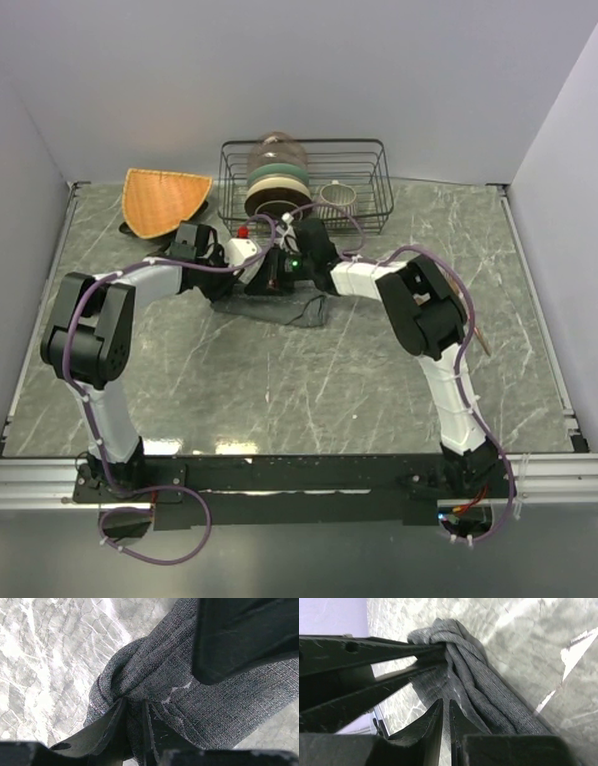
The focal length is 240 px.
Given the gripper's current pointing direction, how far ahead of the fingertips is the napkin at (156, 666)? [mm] Roughly 11 mm.
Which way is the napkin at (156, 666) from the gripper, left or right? Should be right.
